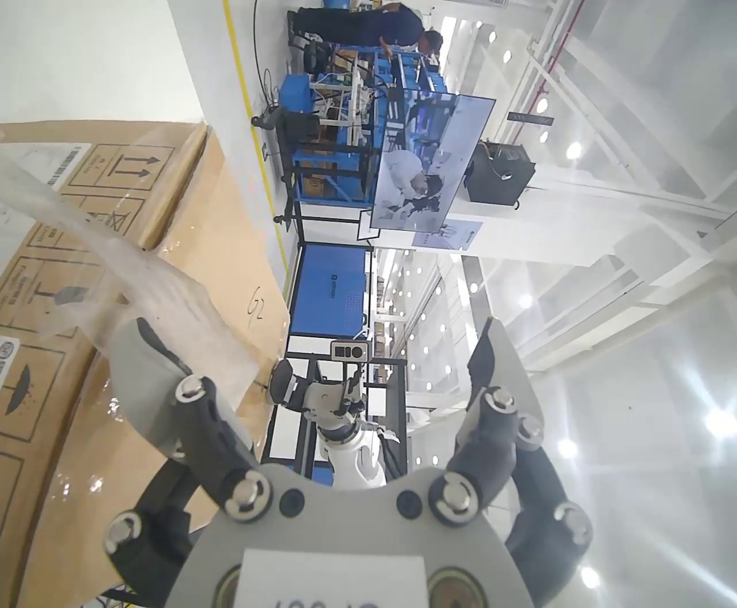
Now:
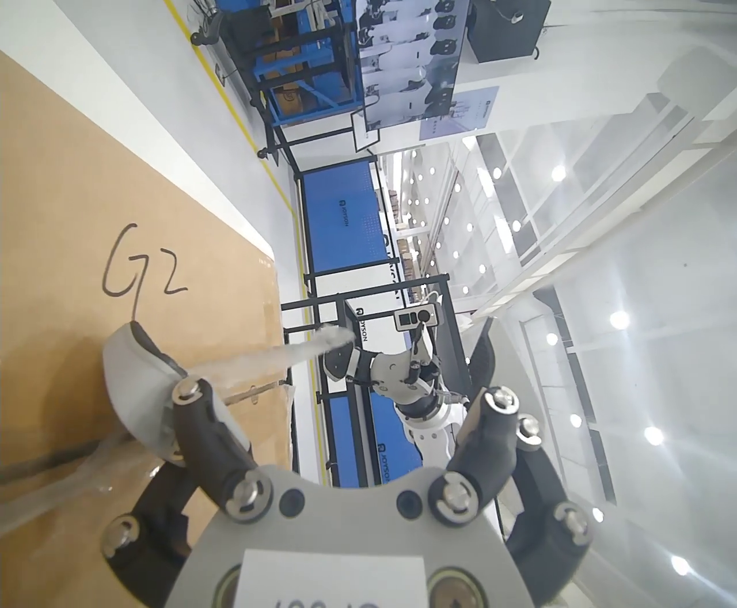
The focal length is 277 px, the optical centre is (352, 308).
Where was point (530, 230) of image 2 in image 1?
hidden
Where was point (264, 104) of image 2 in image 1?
[292, 183]
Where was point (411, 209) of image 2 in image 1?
[394, 298]
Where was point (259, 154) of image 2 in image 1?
[275, 219]
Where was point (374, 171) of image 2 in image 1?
[368, 257]
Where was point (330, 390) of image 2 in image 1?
[273, 455]
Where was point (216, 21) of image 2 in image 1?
[276, 113]
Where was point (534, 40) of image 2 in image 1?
[516, 195]
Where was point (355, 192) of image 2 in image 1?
[347, 271]
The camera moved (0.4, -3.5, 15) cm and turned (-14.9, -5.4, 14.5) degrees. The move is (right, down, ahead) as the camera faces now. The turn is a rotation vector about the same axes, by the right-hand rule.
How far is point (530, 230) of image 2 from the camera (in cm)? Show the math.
In image 1: hidden, so can't triangulate
Depth ≈ 460.1 cm
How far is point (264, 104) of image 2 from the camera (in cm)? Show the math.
In image 1: (292, 183)
Lens distortion: too large to triangulate
Depth ≈ 246.2 cm
